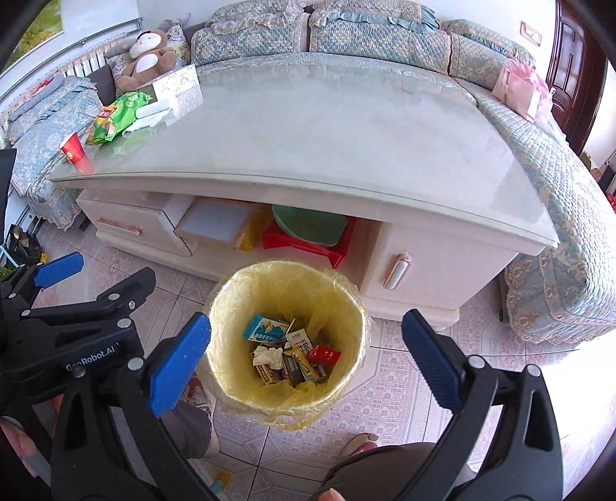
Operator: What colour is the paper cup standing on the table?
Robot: The paper cup is red.
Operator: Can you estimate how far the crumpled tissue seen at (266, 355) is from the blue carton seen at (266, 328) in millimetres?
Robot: Approximately 63 millimetres.
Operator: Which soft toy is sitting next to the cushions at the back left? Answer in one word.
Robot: Bear
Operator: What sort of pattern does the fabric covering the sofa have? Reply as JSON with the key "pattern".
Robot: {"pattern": "floral"}
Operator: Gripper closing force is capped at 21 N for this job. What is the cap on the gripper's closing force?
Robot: The gripper's closing force is capped at 21 N.
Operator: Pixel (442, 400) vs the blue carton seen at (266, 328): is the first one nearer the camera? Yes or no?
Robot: Yes.
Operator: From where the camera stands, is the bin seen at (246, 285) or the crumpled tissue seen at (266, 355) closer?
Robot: The bin.
